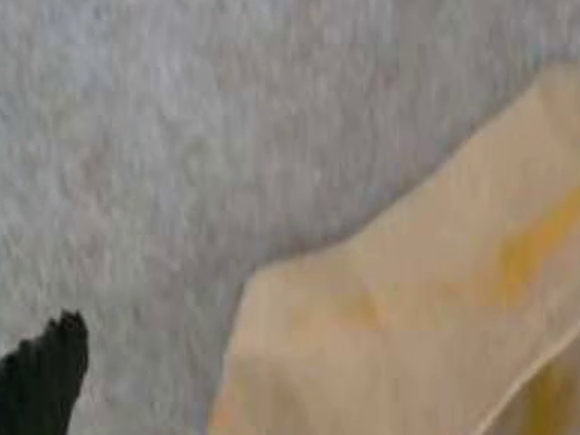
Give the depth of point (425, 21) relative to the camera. approximately 24.6 cm
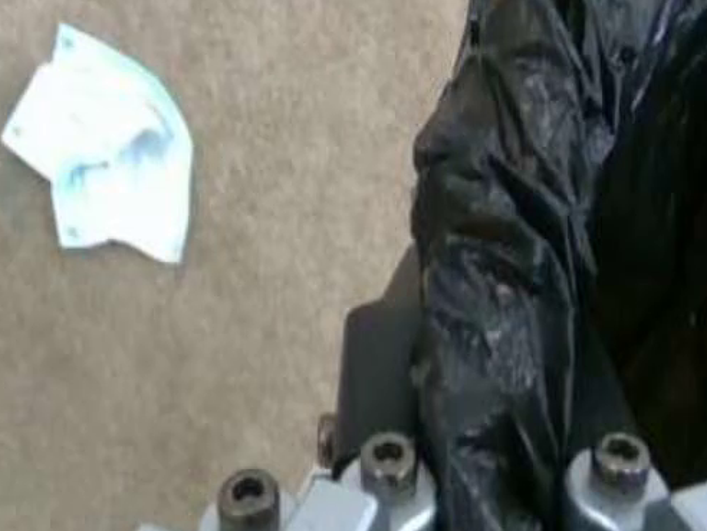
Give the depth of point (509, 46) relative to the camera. approximately 11.8 cm
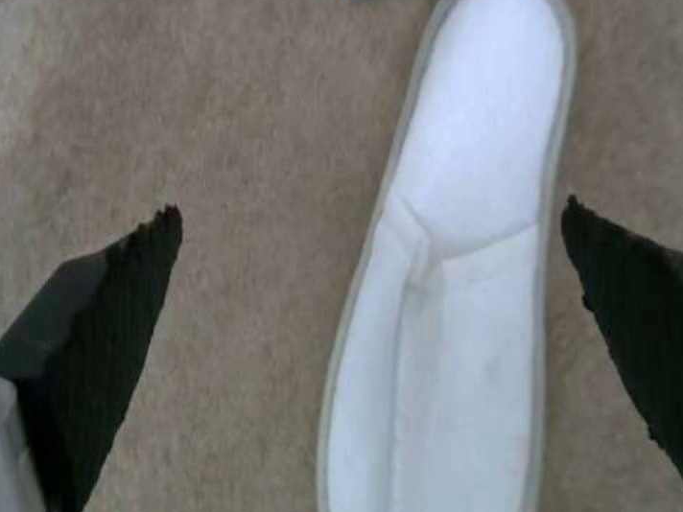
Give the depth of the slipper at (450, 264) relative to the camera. approximately 24.7 cm
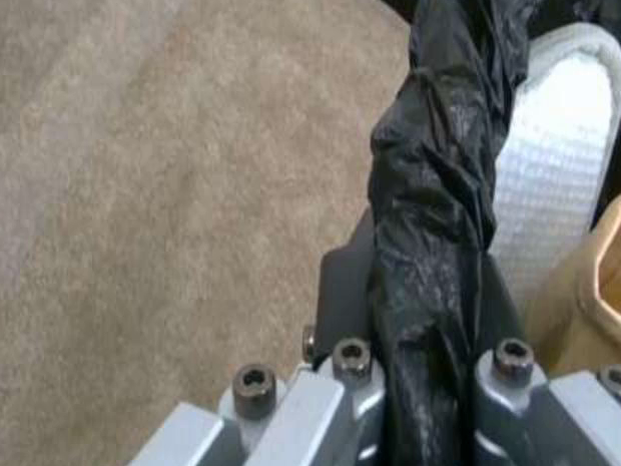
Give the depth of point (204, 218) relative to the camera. approximately 57.0 cm
